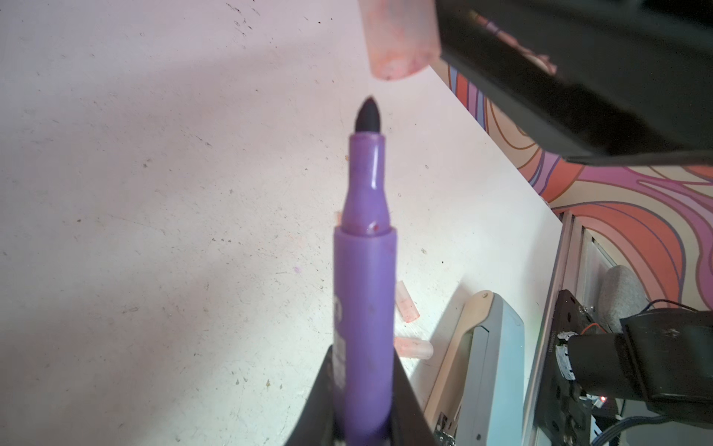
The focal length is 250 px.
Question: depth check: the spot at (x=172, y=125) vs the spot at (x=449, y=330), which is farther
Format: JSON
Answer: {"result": "spot at (x=449, y=330)"}

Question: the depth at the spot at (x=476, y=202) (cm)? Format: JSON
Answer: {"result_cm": 37.6}

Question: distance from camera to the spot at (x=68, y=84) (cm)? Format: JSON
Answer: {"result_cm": 19.5}

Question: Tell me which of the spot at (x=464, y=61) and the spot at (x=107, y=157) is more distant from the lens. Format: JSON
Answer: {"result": "spot at (x=107, y=157)"}

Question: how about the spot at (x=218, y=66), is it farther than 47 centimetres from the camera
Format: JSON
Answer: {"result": false}

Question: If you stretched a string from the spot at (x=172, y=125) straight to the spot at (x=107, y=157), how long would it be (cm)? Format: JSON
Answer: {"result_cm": 5.2}

